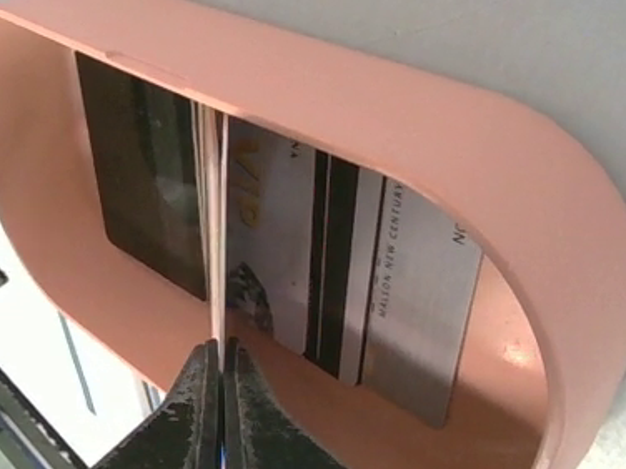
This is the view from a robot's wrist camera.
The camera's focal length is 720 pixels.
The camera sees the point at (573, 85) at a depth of 135 mm.
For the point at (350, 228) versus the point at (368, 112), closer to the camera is the point at (368, 112).
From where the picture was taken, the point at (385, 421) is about 192 mm away.
